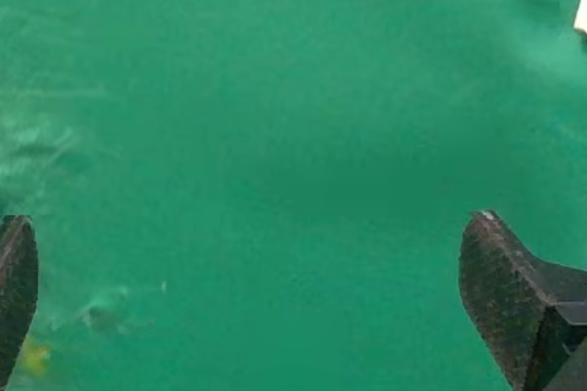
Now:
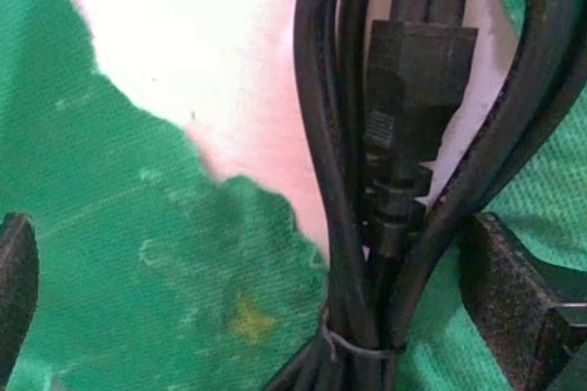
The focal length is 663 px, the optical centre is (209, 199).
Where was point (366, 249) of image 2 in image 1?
out of view
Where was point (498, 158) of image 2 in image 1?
out of view
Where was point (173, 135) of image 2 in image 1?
out of view
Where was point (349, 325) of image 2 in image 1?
out of view
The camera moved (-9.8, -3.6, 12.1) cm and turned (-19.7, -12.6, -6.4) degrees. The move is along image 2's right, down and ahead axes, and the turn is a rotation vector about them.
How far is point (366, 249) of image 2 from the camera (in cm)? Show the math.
In image 1: out of view, so can't triangulate
Depth ≈ 15.1 cm
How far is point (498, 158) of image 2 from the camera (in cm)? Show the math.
In image 1: out of view, so can't triangulate
Depth ≈ 13.3 cm
